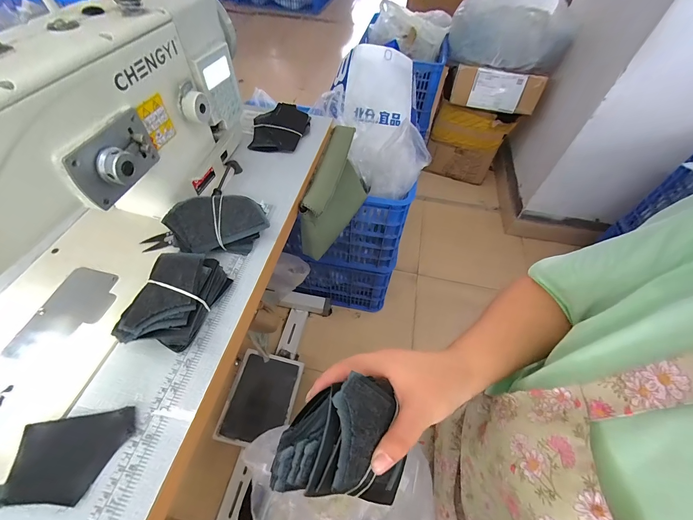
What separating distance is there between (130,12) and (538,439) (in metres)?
0.568

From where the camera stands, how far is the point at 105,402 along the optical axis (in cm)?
30.5

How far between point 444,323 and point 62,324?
1173mm

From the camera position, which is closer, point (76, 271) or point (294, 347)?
point (76, 271)

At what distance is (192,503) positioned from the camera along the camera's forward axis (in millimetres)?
776

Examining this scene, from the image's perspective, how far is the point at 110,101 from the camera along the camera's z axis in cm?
30.4

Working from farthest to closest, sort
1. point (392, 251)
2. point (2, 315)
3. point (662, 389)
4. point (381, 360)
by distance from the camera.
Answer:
point (392, 251) > point (2, 315) > point (381, 360) > point (662, 389)

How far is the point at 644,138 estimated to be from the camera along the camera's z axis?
108.5 cm

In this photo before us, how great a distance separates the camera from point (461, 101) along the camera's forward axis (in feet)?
4.720

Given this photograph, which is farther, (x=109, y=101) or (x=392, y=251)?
(x=392, y=251)

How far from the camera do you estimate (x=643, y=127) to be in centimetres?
105.7

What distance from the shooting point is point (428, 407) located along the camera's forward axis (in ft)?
0.793

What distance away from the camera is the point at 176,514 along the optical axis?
2.580 feet

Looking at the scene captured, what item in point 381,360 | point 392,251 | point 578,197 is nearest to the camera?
point 381,360

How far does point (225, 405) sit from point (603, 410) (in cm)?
95.5

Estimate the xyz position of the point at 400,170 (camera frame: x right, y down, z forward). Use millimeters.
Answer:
(135, -223, 729)

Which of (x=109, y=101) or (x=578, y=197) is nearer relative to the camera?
(x=109, y=101)

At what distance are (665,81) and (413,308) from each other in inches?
44.08

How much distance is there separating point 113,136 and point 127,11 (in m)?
0.139

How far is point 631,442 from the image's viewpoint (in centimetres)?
17.9

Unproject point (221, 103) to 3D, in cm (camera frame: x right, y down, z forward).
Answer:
(-19.4, -24.3, 45.4)

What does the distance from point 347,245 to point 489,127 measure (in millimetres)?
1107

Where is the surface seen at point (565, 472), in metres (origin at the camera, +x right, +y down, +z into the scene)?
(0.146, 0.142, 0.195)
